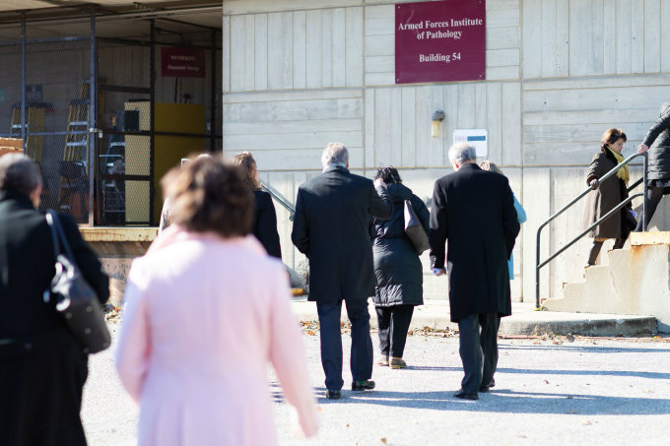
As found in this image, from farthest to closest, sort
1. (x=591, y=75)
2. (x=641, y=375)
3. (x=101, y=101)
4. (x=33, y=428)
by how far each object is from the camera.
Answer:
(x=101, y=101)
(x=591, y=75)
(x=641, y=375)
(x=33, y=428)

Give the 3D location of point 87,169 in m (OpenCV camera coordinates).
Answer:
(-3.78, -0.81, 19.42)

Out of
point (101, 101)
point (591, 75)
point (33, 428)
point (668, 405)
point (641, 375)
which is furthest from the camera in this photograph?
point (101, 101)

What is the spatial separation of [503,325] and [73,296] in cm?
930

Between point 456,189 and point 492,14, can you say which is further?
point 492,14

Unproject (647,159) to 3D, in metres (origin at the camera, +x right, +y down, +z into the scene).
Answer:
(3.48, -0.71, 14.04)

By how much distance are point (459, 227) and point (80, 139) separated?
11980 millimetres

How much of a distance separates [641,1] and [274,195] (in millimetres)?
5577

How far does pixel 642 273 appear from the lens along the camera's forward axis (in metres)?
14.0

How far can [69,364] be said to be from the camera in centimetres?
489

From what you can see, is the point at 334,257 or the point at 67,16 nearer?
the point at 334,257

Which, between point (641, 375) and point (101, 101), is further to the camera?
point (101, 101)

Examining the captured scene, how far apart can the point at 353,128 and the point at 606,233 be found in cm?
419

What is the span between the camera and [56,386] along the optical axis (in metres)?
4.82

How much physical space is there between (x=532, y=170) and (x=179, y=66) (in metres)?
7.99

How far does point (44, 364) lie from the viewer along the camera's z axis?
4786mm

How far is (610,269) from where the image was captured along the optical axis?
47.0ft

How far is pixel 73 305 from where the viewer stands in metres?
4.69

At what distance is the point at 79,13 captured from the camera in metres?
19.8

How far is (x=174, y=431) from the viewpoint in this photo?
3552mm

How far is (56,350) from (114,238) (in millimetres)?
12811

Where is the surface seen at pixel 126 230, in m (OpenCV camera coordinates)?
(-2.86, 0.11, 17.43)

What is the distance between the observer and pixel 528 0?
638 inches
